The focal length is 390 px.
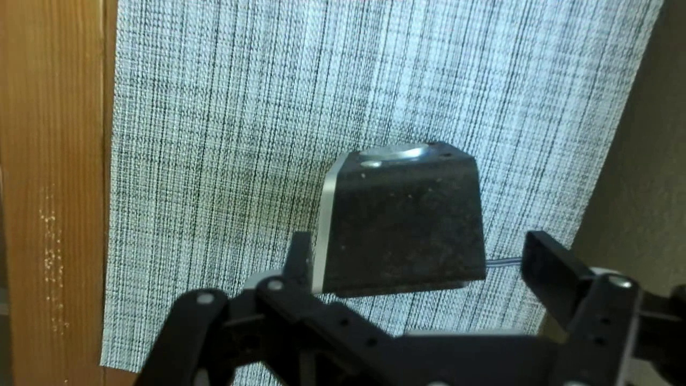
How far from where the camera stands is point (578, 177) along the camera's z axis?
10.43 inches

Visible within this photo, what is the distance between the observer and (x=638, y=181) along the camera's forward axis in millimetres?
257

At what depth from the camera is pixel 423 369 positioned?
0.074 metres

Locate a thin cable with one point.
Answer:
[503,262]

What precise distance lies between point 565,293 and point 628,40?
0.198 meters

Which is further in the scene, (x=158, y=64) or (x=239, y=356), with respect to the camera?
(x=158, y=64)

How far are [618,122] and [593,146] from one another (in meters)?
0.020

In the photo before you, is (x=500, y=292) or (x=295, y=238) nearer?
(x=295, y=238)

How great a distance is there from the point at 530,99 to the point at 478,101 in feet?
0.108

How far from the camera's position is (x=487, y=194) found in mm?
271

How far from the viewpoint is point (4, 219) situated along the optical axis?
0.977 ft

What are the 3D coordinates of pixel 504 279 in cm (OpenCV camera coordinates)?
(11.5, 6.1, 28.6)

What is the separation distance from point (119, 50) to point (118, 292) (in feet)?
0.590

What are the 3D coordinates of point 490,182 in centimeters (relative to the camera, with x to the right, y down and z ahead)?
(9.9, -0.9, 26.9)

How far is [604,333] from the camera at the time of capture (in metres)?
0.087

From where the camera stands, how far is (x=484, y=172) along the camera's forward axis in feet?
0.877

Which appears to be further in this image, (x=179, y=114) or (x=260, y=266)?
(x=260, y=266)

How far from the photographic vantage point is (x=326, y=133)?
0.872ft
